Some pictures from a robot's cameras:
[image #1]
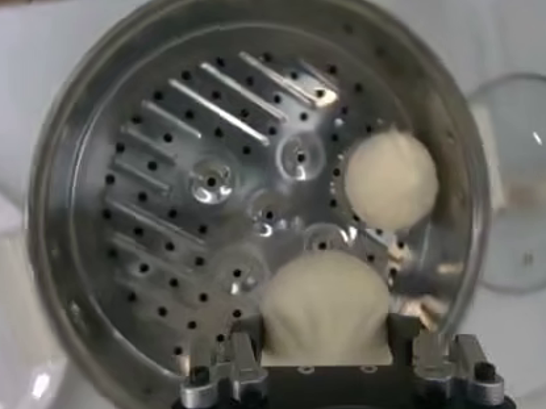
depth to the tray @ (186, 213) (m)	0.332
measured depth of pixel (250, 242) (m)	0.343
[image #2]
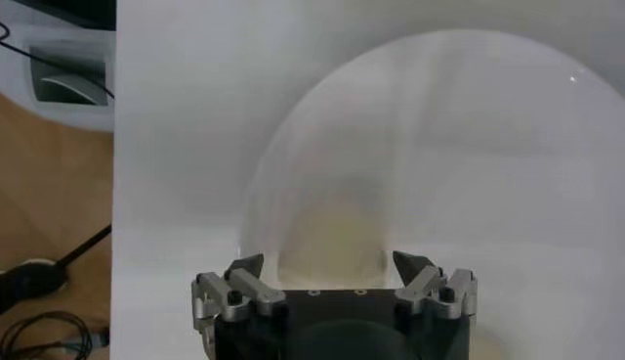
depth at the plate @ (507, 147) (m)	0.240
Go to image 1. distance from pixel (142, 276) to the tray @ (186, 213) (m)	0.057
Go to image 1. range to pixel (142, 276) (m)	0.329
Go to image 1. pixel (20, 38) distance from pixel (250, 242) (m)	0.307
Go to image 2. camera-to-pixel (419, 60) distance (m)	0.219
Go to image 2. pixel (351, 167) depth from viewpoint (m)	0.239
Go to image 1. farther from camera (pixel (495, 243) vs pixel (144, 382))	pixel (495, 243)
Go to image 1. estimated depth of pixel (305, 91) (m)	0.343
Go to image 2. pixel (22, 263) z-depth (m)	0.951
